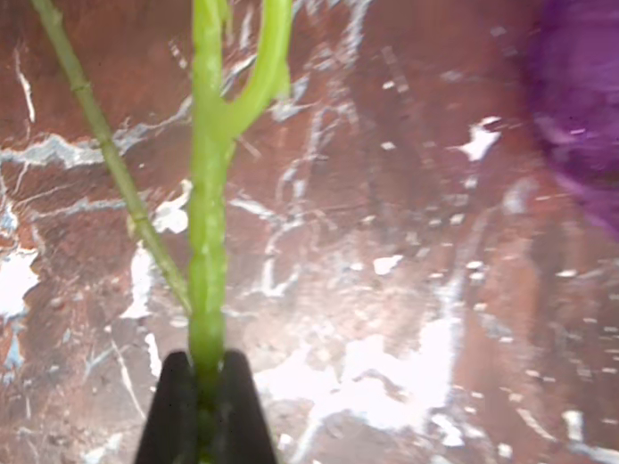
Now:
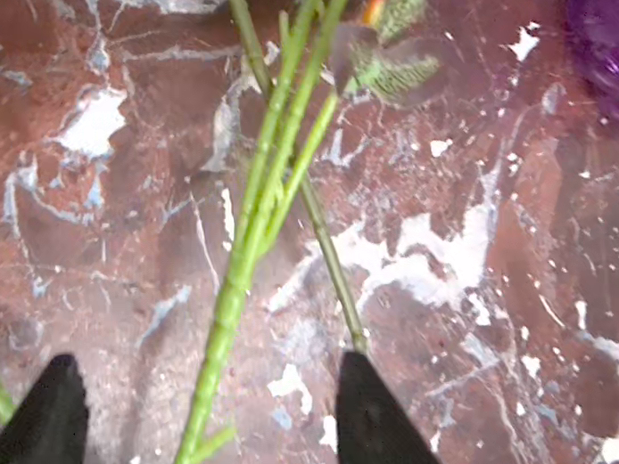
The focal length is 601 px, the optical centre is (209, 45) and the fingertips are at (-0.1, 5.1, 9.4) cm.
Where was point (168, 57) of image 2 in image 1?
[77, 210]
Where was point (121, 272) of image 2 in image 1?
[47, 425]
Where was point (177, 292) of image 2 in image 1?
[106, 440]
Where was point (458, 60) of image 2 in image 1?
[400, 169]
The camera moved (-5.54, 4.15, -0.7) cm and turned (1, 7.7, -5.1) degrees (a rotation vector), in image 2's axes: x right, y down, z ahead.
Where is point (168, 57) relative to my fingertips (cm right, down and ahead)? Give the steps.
Same point in image 1: (77, 210)
Lens distortion: small
Corrected for the turn = (77, 210) rotated by (-1, -7.7, 5.1) degrees = (-27, 212)
Disparity in x = -27 - 168 = -195 px
Pixels from centre = -27 - 209 = -236 px
Depth = (focal length × move right - pixels from centre × move ahead) / disparity = (601 × (-5.54) - (-236) × (-0.7)) / (-195) = (-3329.54 - 165.2) / (-195) = -3494.74 / (-195) = 17.9 cm
Right of the camera = (x - centre x) × depth / focal length = (168 - 209) × 17.9 / 601 = -1.2 cm
Down from the camera = (y - centre y) × depth / focal length = (57 - 45) × 17.9 / 601 = 0.4 cm
From the fingertips = (right, down, depth) - fingertips = (-1.2, 0.4, 17.9) - (-0.1, 5.1, 9.4) = (-1.1, -4.7, 8.5) cm
Is that point where the fingertips would close? no
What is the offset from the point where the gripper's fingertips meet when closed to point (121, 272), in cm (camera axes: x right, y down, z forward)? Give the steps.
Same point in image 1: (47, 425)
Lens distortion: small
Corrected for the turn = (47, 425) rotated by (-1, -7.7, 5.1) degrees = (-82, 439)
Disparity in x = -82 - 121 = -203 px
Pixels from centre = -82 - 209 = -291 px
Depth = (focal length × move right - pixels from centre × move ahead) / disparity = (601 × (-5.54) - (-291) × (-0.7)) / (-203) = (-3329.54 - 203.7) / (-203) = -3533.24 / (-203) = 17.4 cm
Right of the camera ≈ -2.5 cm
Down from the camera ≈ 6.1 cm
From the fingertips = (right, down, depth) - fingertips = (-2.5, 6.1, 17.4) - (-0.1, 5.1, 9.4) = (-2.4, 1.0, 8.0) cm
Is that point where the fingertips would close? no
